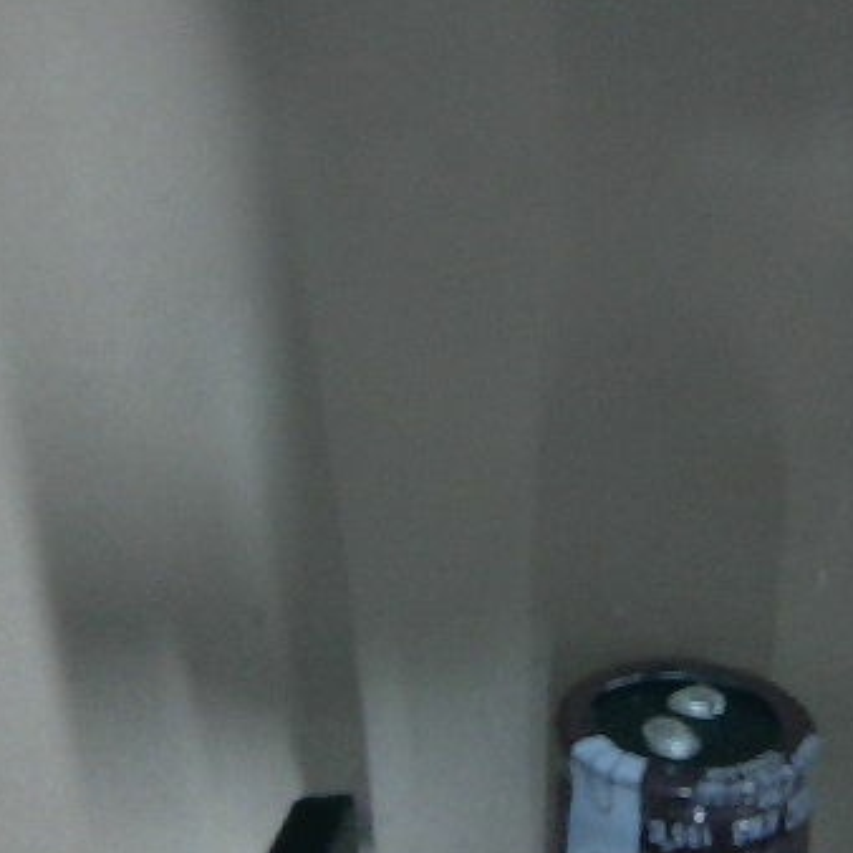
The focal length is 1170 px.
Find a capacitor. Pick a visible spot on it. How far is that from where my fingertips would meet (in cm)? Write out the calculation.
Where the fingertips would meet: at (687, 822), depth ≈ 16.0 cm
Capacitor: at (687, 753), depth ≈ 13.2 cm
Forward = object depth - fingertip depth = 13.2 - 16.0 = -2.8 cm
Right of the fingertips ≈ -0.2 cm
Down from the fingertips ≈ -1.8 cm
Total distance = √(forward² + right² + down²) = √((-2.8)² + (-0.2)² + (-1.8)²) = 3.3 cm
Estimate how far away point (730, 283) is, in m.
0.140
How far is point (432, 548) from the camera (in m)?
0.148
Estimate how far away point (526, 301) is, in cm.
14.1
